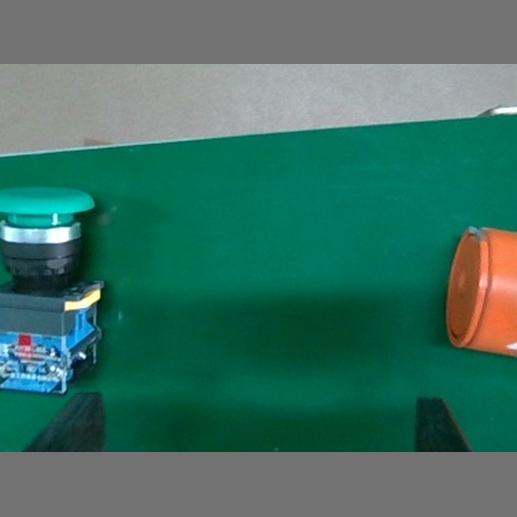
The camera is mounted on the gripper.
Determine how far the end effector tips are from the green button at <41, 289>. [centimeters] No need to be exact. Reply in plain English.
Distance from the fingertips to the green button at <41, 289>: 10 cm.
